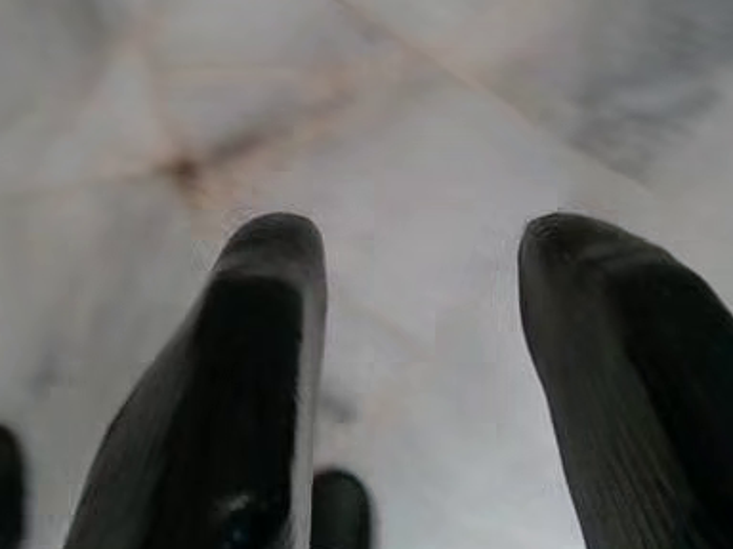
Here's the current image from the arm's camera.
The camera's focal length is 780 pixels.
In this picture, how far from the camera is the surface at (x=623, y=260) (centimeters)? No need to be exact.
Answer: 8
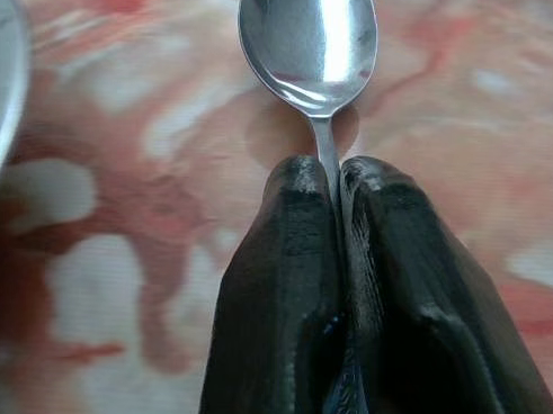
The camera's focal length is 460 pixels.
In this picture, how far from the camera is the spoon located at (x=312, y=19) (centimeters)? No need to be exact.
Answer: 13
